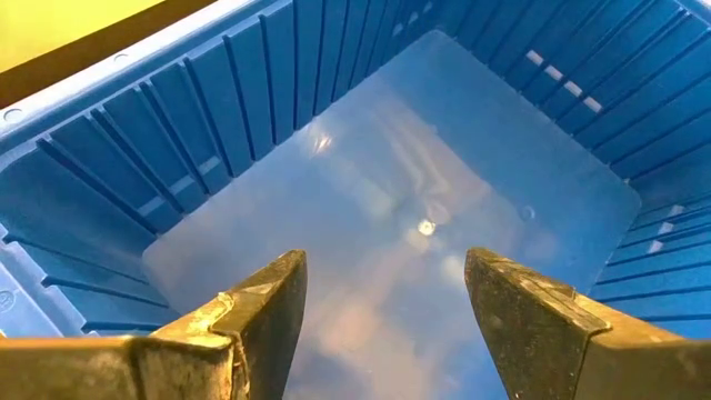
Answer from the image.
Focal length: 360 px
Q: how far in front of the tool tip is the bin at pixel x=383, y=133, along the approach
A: It's 29.0cm.
